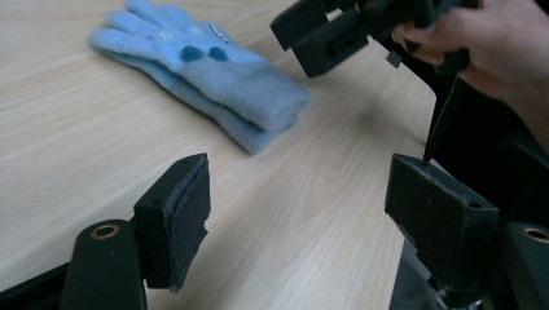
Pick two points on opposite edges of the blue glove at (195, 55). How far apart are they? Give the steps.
Actual size ≈ 13.4 cm
Opposite edges: (112, 15), (302, 107)
Size in the image = sqrt((302 - 112)^2 + (107 - 15)^2) = 211 px
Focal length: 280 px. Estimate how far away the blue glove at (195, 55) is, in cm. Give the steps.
Depth = focal length * actual size / size in the image = 280 * 13.4 / 211 = 17.8 cm
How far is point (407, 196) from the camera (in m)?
0.088
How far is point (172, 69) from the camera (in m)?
0.163
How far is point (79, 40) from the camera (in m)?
0.163
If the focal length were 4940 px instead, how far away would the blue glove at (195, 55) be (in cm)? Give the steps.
Depth = focal length * actual size / size in the image = 4940 * 13.4 / 211 = 313.7 cm
